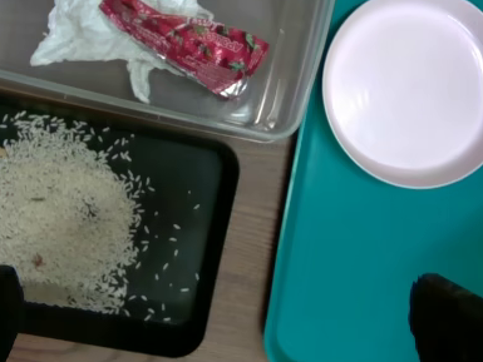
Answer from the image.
What is the projected distance from the fingertips to the black tray seen at 190,164 along the approach direction in inches? Number only.
10.2

The red wrapper seen at 218,54 — depth in inches? Number only.
13.3

How far to go forward till I'm level with the white bowl seen at 419,75 in inches? Number only.
12.2

how far left-right is the white bowl seen at 419,75 relative to the hand
Answer in inches. Number only. Positive means left.
-7.6

So if I just push forward from here, do I pass within 2 inches of the black tray seen at 190,164?
no

